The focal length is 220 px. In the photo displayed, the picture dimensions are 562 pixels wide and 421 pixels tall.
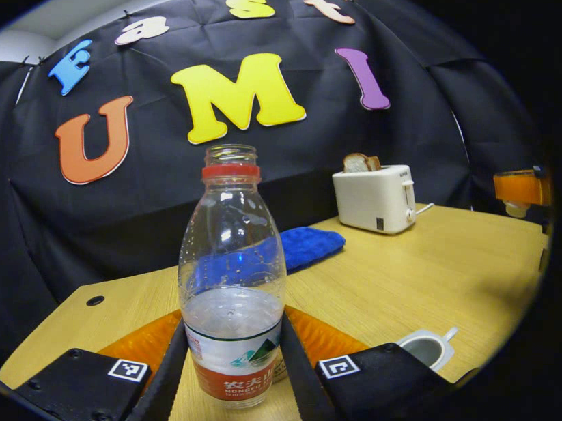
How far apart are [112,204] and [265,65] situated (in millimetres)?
656

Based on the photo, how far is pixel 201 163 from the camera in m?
0.511

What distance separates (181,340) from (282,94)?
0.669 meters

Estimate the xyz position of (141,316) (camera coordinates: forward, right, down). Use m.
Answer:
(0.272, -0.229, 0.211)

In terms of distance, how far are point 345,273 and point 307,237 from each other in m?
0.143

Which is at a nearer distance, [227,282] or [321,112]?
[227,282]

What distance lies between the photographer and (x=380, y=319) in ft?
0.707

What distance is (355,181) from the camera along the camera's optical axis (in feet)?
1.677

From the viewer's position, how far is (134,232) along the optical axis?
1.558ft

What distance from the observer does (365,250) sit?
42.2 cm

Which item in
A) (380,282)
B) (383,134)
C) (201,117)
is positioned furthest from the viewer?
(383,134)

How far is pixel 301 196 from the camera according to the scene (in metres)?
0.608

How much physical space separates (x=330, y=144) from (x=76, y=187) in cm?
75.6

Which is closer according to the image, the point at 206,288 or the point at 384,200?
the point at 206,288

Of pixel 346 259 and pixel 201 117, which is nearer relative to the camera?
pixel 346 259

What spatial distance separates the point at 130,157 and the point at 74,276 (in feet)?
1.578

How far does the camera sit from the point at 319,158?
606 millimetres

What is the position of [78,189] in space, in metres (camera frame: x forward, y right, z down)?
(0.402, -0.554, -0.078)

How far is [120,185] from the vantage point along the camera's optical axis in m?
0.449

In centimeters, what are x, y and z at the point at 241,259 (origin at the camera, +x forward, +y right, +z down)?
(9.1, -1.7, 2.4)

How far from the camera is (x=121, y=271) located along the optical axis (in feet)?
1.568

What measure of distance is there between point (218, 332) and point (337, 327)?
0.644 feet

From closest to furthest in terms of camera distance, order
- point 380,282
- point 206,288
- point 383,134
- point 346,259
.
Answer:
point 206,288 → point 380,282 → point 346,259 → point 383,134
